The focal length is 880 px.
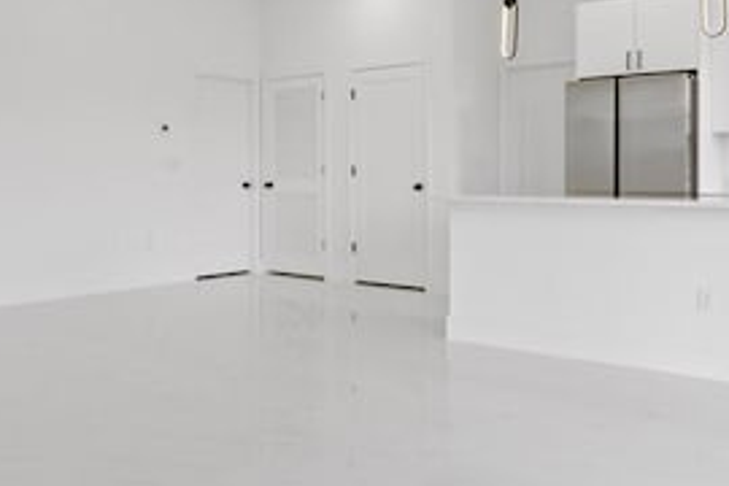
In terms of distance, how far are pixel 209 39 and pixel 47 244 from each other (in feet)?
8.57

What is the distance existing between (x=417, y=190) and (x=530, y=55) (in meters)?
1.56

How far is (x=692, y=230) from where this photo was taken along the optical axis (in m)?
4.71

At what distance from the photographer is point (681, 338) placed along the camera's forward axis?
15.6 ft

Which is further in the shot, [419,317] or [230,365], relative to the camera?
[419,317]

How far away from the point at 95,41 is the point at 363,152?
103 inches

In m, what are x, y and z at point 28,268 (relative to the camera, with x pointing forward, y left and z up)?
(6.88, 2.69, -0.20)

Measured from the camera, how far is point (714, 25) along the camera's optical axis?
21.3 feet

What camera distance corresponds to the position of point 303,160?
28.5 ft

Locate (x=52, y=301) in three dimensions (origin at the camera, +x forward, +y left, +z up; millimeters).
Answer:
(6967, 2515, -461)

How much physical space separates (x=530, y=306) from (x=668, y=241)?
896mm

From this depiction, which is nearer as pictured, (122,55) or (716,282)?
(716,282)

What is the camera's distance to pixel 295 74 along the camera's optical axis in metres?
8.62

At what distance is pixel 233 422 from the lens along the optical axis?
3.69 metres

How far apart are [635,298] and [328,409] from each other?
1944mm

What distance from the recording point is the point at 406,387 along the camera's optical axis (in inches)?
171

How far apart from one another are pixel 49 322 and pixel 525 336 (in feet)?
10.5

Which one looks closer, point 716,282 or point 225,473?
point 225,473

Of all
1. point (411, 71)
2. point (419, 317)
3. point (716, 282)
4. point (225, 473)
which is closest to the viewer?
point (225, 473)

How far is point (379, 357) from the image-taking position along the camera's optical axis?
5.06 m

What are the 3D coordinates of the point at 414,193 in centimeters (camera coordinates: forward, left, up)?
(789, -43, 46)

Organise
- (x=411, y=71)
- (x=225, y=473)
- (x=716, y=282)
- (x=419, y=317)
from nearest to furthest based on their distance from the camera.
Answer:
(x=225, y=473)
(x=716, y=282)
(x=419, y=317)
(x=411, y=71)

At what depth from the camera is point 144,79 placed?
7727 mm
